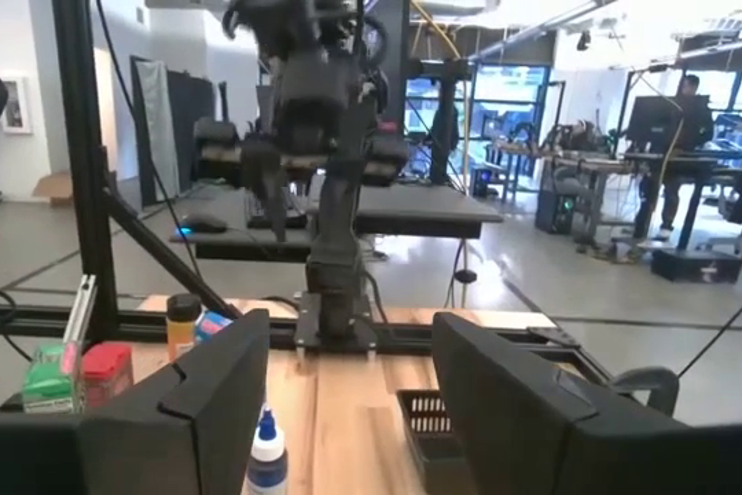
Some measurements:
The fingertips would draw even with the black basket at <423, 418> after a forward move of 31.0 cm.
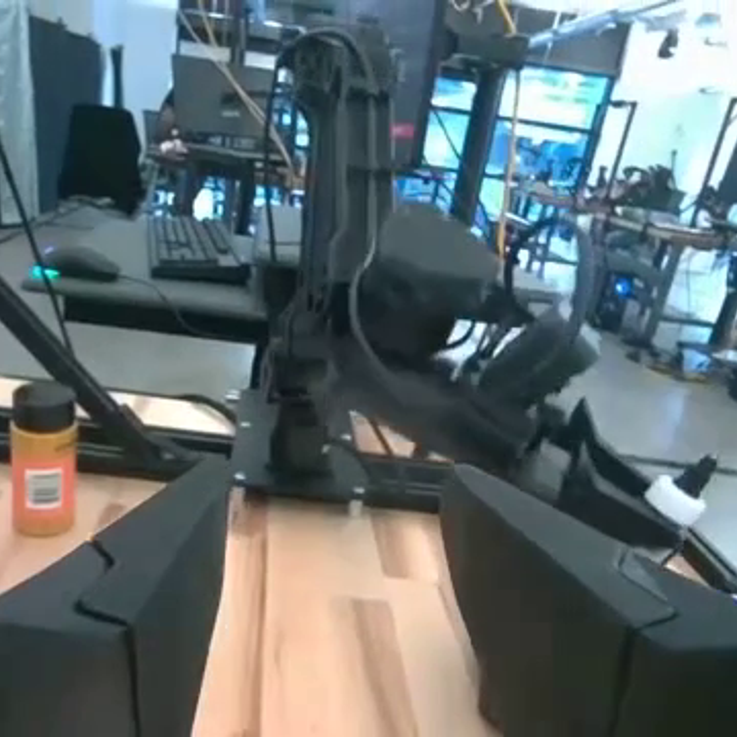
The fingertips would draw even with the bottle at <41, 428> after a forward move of 33.8 cm.
